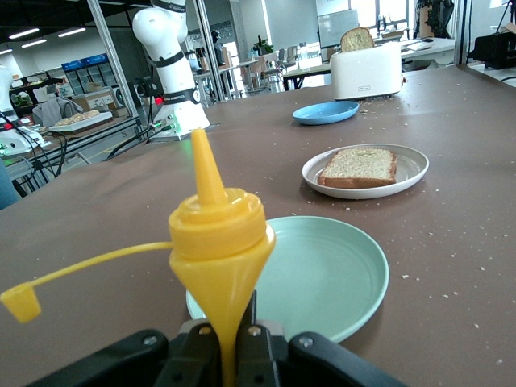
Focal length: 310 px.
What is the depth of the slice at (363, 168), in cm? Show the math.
Actual size ~ 10.9 cm
Edges: (325, 168), (395, 168)
Size in pixels = 395 - 325 = 70 px
Distance from the camera = focal length * actual size / size in pixels = 310 * 10.9 / 70 = 48.3 cm
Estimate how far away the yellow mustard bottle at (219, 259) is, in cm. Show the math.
Actual size ~ 3.5 cm
Edges: (174, 247), (261, 271)
Size in pixels = sqrt((261 - 174)**2 + (271 - 247)**2) = 90 px
Distance from the camera = focal length * actual size / size in pixels = 310 * 3.5 / 90 = 12.1 cm
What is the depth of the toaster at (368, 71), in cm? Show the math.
Actual size ~ 22.4 cm
Edges: (331, 77), (400, 67)
Size in pixels = sqrt((400 - 331)**2 + (77 - 67)**2) = 70 px
Distance from the camera = focal length * actual size / size in pixels = 310 * 22.4 / 70 = 99.2 cm
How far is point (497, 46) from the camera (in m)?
1.121
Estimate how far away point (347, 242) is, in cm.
34.8
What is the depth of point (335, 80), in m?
1.082
